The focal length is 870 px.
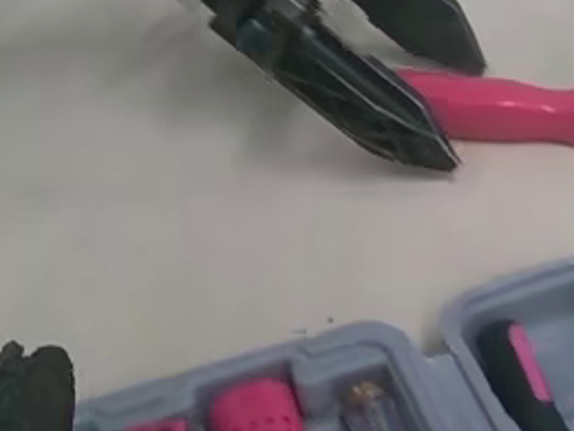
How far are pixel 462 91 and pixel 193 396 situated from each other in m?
0.156

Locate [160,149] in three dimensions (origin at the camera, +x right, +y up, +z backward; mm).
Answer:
(-48, 25, -336)

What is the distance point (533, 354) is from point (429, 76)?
0.421 ft

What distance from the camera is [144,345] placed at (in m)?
0.265

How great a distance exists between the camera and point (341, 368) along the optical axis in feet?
0.765

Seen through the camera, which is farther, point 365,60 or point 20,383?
point 365,60

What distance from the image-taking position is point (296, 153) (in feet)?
1.071

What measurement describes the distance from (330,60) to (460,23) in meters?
0.076

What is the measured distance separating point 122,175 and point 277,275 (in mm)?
80

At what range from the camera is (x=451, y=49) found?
1.153ft

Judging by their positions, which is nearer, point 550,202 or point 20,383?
point 20,383

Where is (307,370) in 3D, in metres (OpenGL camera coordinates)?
(0.006, -0.042, -0.233)

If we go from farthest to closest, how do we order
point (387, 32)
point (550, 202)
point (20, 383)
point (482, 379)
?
point (387, 32)
point (550, 202)
point (482, 379)
point (20, 383)

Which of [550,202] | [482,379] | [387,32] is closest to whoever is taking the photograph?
[482,379]

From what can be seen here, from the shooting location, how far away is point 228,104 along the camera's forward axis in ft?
1.159

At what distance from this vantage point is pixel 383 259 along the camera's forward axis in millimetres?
283

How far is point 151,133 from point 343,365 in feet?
0.486

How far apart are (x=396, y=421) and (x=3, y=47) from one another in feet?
0.890

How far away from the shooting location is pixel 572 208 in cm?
29.5

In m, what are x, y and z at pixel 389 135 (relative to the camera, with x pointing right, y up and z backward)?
(0.036, 0.027, -0.306)

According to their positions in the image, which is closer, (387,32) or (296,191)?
(296,191)

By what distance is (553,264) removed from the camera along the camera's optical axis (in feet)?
0.839

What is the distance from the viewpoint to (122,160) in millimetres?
333
